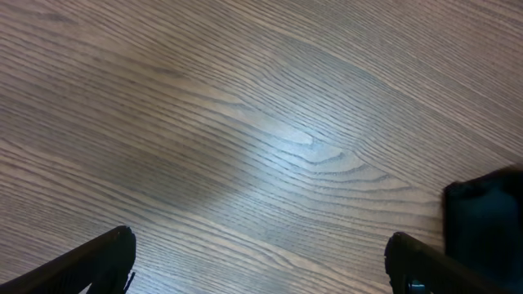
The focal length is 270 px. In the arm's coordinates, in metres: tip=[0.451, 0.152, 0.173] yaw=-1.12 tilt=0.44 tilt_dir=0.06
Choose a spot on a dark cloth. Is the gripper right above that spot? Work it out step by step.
Dark cloth: at (482, 200)
Going straight down, the gripper lands at: (231, 172)
Error right in the picture ≈ 0.306 m
Error up in the picture ≈ -0.040 m
Picture right, in the arm's axes = (cos(yaw), sin(yaw)) = (cos(-1.12), sin(-1.12)) = (0.436, -0.900)
Picture up, in the arm's axes = (-sin(yaw), cos(yaw)) = (0.900, 0.436)
Move = error right · picture right + error up · picture up = 0.306 · (0.436, -0.900) + (-0.040) · (0.900, 0.436) = (0.097, -0.293) m
Target = tip + move = (0.451, 0.152) + (0.097, -0.293) = (0.548, -0.141) m
Distance to move = √(0.097² + (-0.293)²) = 0.309 m
Lined up (within 0.02 m)? 0.309 ≥ 0.02, so no
